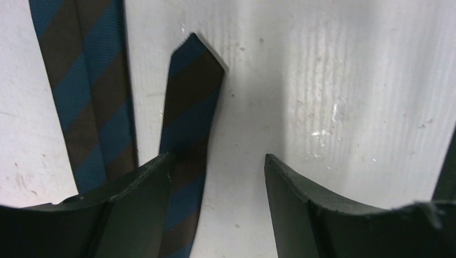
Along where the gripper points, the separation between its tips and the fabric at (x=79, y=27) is 51 mm.
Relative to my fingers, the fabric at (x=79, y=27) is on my left.
